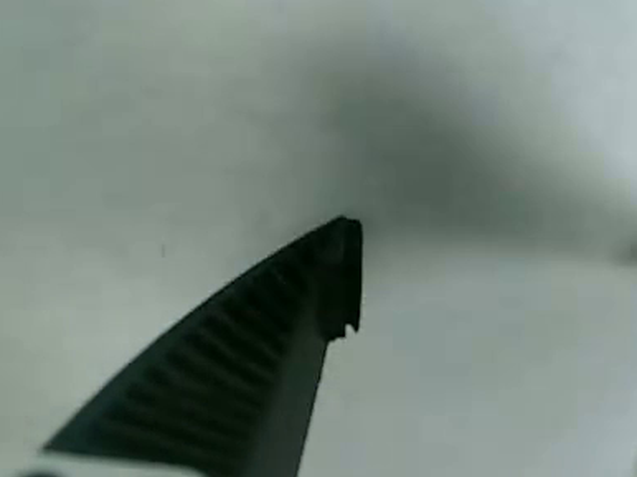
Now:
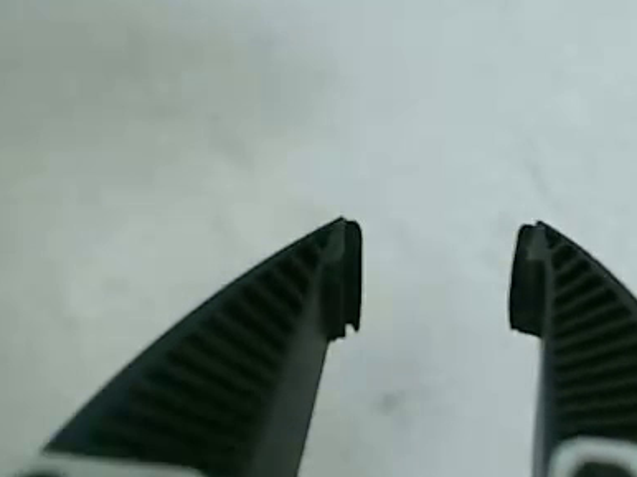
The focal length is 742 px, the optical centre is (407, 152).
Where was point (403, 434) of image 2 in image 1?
hidden
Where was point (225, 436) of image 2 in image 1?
on the gripper
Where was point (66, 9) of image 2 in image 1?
out of view
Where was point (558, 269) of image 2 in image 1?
on the gripper
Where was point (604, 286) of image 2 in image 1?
on the gripper
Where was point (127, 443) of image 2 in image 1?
on the gripper
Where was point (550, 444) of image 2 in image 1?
on the gripper
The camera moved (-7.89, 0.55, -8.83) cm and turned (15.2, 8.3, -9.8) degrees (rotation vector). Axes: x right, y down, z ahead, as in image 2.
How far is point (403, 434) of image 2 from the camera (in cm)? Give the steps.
In image 1: hidden, so can't triangulate
Depth by eye: about 23.2 cm
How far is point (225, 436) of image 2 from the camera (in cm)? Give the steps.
In image 1: it moves with the camera, so can't triangulate
Depth by eye: about 8.5 cm
